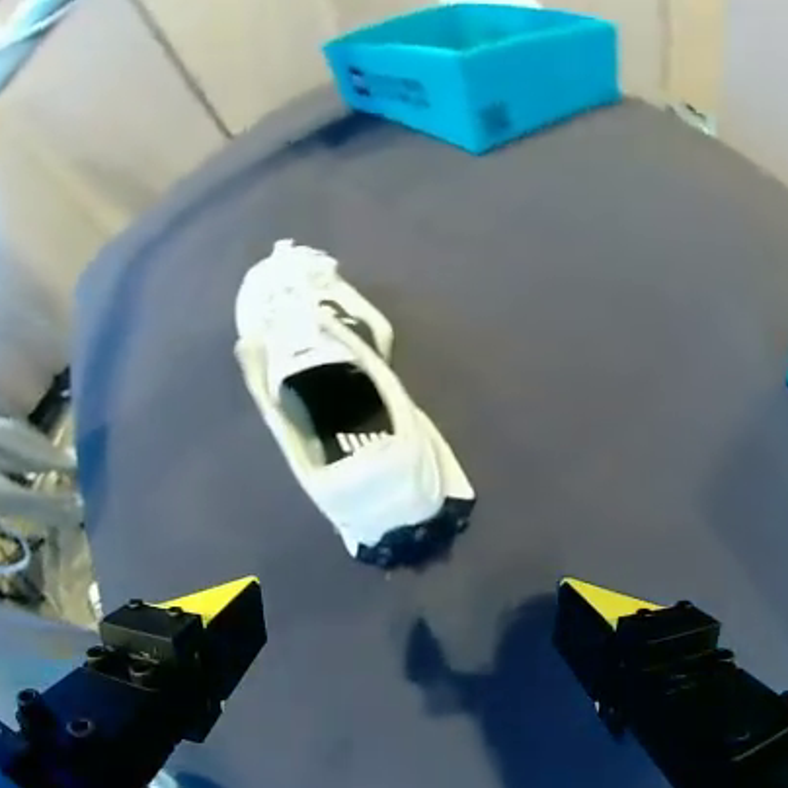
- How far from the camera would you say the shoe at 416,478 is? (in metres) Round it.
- Looks like 0.20 m.
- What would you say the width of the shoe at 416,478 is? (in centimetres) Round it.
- I'd put it at 8 cm.
